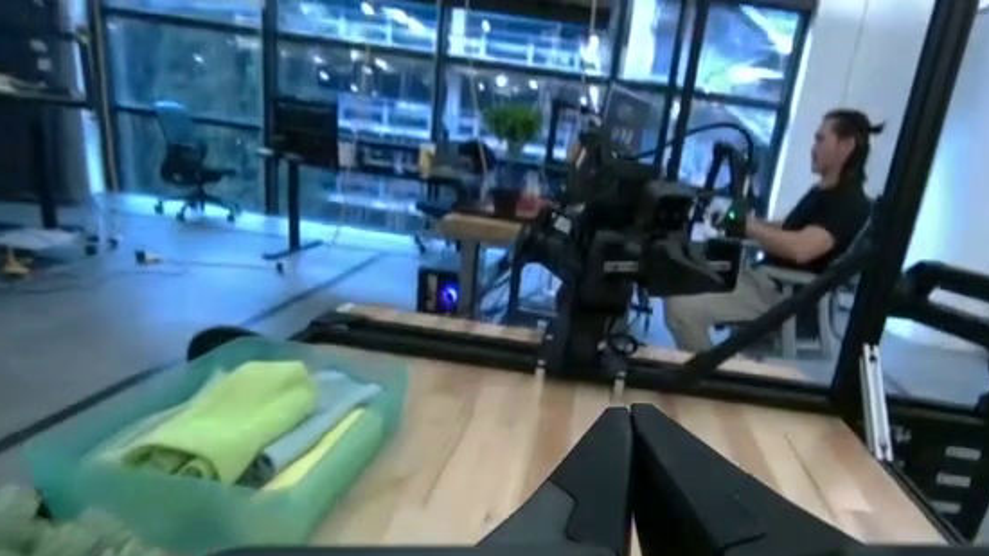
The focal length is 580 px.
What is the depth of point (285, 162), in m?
4.026
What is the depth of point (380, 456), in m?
0.555
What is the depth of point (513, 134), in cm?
218.9
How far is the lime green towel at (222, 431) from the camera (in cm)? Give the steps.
Physical span: about 14.2 cm
Edges: (169, 472), (306, 369)
Span in the image = sqrt((306 - 169)^2 + (472 - 369)^2) = 171 px
Distance = focal length * physical span / span in the image = 580 * 14.2 / 171 = 48.2 cm
